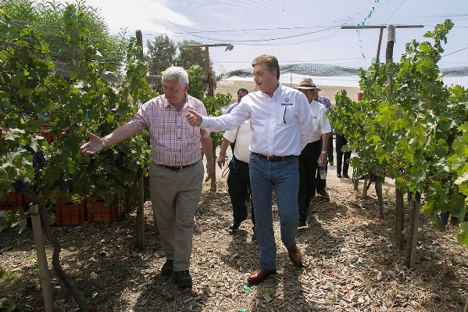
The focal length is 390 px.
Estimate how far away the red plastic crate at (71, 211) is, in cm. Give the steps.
Edge pixels: (55, 212), (84, 212)
True size ≈ 35.5 cm
Size in the image = 84 − 55 = 29 px
Depth = focal length × true size ÷ size in the image = 390 × 35.5 ÷ 29 = 477.4 cm
